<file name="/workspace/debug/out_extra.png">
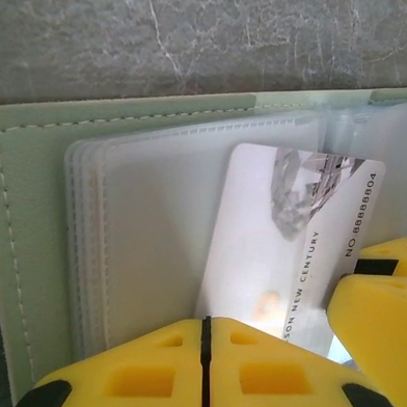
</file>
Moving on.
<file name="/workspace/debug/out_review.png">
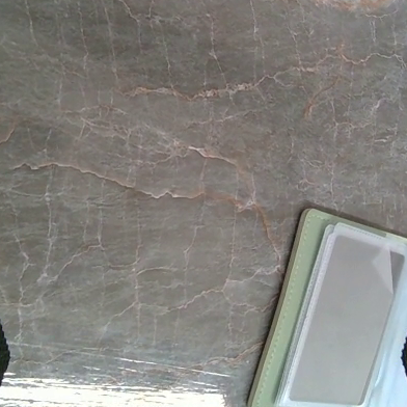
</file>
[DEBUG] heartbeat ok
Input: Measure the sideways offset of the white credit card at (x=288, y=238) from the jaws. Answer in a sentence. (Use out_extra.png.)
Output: Seen from the wrist camera, the white credit card at (x=288, y=238) is offset from the fingertips by 0.020 meters right.
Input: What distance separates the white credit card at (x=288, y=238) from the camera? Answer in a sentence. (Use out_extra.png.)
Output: The white credit card at (x=288, y=238) lies at roughly 0.100 meters from the camera.
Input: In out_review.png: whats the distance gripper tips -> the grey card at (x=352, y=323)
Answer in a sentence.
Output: Measured at the fingertips, my distance to the grey card at (x=352, y=323) is 0.149 meters.
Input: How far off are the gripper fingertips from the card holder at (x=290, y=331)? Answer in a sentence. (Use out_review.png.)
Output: The separation between the fingertips and the card holder at (x=290, y=331) measures 0.122 meters.
